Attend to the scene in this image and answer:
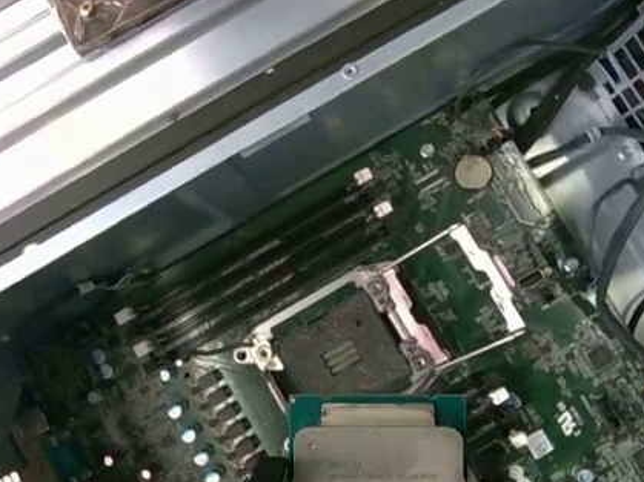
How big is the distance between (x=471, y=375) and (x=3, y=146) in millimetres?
311

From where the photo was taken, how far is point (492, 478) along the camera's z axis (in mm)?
136

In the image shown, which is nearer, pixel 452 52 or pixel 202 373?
pixel 452 52

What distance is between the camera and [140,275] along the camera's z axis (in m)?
0.337

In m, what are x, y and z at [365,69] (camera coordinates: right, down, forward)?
(0.014, -0.054, 0.194)

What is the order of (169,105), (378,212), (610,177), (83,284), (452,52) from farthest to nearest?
(169,105) > (610,177) > (378,212) > (83,284) > (452,52)

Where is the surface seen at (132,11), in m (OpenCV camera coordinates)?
(-0.114, -0.139, 0.371)

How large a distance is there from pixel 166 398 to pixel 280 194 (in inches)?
5.05

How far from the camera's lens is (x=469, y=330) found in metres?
0.331

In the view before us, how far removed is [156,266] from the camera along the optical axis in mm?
339

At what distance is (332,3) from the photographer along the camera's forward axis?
374 millimetres

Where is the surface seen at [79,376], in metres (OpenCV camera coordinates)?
(-0.134, 0.075, 0.339)

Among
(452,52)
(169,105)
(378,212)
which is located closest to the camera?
(452,52)

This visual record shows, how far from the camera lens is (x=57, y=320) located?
1.027ft

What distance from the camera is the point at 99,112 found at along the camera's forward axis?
378 millimetres

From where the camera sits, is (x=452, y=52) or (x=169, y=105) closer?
(x=452, y=52)

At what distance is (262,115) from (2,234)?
90mm

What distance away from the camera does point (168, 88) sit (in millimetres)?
375

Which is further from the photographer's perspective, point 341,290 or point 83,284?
point 341,290

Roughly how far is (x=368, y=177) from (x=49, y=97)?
0.684 feet

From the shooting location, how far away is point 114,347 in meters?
0.340

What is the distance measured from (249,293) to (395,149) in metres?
0.114
